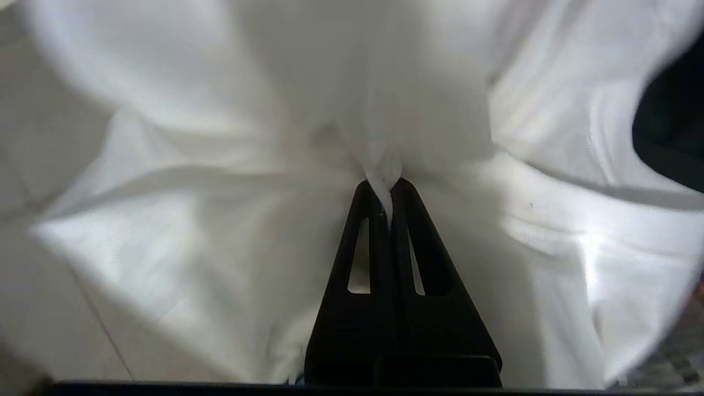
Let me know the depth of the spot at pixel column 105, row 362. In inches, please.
roughly 28.6 inches

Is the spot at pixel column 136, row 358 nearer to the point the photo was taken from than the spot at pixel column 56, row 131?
no

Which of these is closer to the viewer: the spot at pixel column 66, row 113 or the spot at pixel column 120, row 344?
the spot at pixel column 66, row 113

